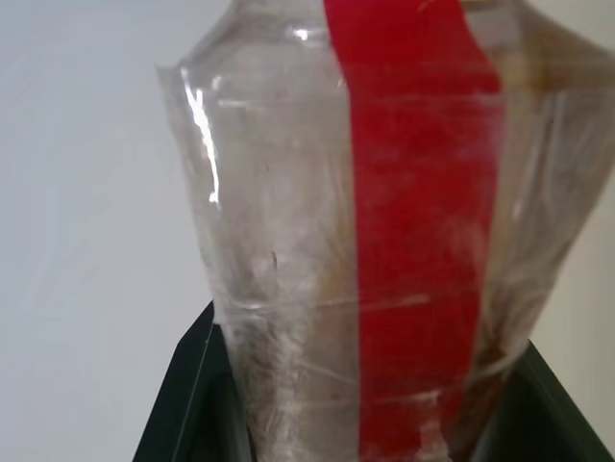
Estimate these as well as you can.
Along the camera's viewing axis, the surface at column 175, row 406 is 2.4 inches out.
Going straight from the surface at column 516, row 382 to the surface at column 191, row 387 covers 2.3 inches.
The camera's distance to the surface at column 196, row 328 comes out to 2.9 inches.
